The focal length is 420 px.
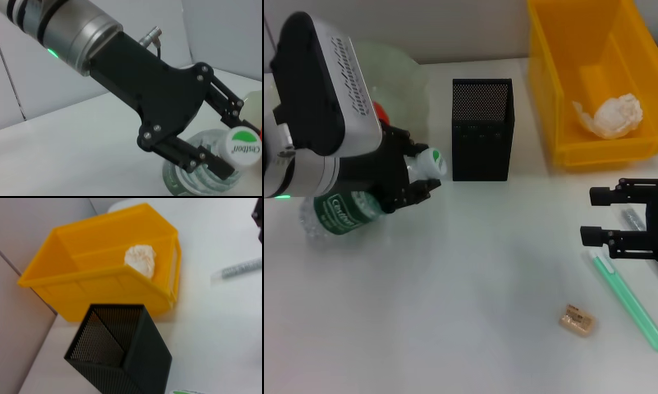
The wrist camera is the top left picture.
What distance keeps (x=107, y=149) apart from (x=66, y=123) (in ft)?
0.583

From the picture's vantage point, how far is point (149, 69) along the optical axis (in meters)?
0.330

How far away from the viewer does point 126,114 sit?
0.786 metres

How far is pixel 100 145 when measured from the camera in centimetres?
68.3

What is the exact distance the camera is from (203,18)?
90.4 centimetres

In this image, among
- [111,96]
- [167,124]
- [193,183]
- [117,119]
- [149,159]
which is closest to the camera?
[167,124]

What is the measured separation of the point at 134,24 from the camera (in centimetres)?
94.1

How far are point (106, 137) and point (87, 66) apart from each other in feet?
1.264

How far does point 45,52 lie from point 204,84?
60.7cm

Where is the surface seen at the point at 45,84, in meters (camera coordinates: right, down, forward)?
(-0.178, -0.029, 0.905)

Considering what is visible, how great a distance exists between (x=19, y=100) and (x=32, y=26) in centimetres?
58.5

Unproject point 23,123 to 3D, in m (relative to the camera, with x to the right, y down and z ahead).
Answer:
(-0.214, 0.051, 0.873)

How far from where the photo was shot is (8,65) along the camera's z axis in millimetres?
871

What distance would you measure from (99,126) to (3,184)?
0.639 ft

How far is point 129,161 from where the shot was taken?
0.603 metres

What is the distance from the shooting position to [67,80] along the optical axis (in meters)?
0.920

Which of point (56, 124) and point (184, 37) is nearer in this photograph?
point (56, 124)

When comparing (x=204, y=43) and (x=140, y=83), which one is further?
(x=204, y=43)

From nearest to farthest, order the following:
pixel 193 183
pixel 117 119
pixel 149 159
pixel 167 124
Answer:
pixel 167 124 < pixel 193 183 < pixel 149 159 < pixel 117 119

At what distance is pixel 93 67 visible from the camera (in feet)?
1.084

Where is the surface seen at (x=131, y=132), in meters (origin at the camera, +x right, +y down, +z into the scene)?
(0.001, 0.057, 0.702)

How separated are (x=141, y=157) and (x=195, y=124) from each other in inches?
4.60
